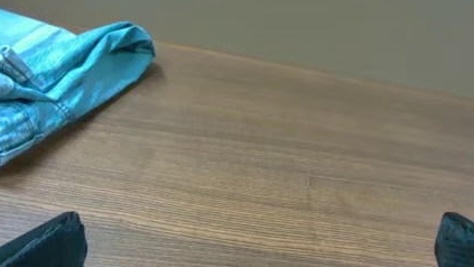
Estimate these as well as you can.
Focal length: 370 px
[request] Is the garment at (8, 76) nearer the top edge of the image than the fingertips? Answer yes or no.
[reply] Yes.
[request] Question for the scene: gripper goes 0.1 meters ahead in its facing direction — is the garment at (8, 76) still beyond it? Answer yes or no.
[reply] Yes
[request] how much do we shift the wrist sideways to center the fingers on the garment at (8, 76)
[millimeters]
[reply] 219 millimeters to the left, approximately.
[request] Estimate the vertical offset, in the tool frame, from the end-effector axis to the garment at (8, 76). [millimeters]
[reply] Go 45 millimeters down.
